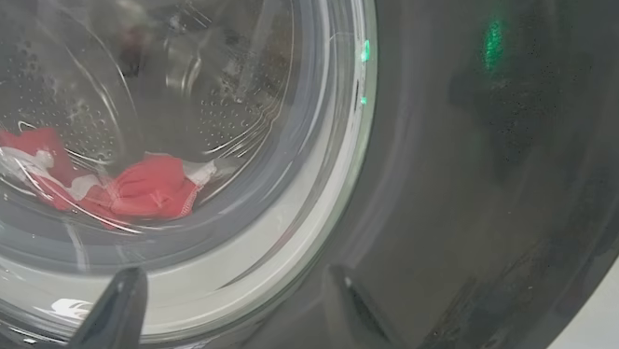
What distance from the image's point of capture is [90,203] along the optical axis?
1.170 ft

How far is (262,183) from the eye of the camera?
0.345 m

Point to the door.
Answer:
(524,160)

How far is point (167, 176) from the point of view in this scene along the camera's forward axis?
1.214 feet

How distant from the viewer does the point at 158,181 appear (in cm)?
37.0
